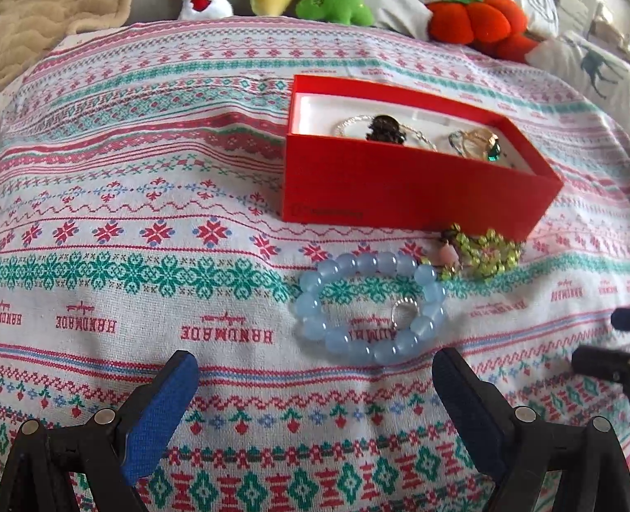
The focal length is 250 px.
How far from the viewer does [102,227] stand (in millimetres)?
131

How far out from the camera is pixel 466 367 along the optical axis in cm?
8.7

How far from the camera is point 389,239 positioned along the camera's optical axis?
6.83 inches

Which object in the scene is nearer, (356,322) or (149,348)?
(149,348)

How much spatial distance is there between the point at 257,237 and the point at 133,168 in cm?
10.0

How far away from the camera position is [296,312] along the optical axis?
5.32 inches

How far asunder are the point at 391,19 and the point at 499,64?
0.35 metres

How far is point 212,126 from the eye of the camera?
21.5 centimetres

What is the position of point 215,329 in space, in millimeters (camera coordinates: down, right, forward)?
(32, -43, 123)

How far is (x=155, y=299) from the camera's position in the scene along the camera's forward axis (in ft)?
0.40

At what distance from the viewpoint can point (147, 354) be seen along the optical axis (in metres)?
0.11

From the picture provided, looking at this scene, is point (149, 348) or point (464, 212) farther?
point (464, 212)

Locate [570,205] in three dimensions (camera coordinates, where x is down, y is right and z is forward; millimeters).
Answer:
(-53, 261, 222)

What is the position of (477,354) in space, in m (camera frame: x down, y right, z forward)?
(0.047, 0.078, 0.124)

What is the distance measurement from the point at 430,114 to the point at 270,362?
0.676ft

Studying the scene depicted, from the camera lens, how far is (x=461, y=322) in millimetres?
136

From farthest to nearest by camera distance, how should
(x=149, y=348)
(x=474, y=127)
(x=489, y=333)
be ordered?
(x=474, y=127), (x=489, y=333), (x=149, y=348)

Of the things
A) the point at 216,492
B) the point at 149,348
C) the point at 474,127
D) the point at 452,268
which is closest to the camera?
the point at 216,492

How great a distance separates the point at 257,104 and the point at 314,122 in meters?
0.09

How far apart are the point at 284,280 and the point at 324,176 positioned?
0.182 ft

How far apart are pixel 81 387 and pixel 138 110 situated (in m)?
0.24

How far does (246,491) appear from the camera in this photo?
8.1 centimetres
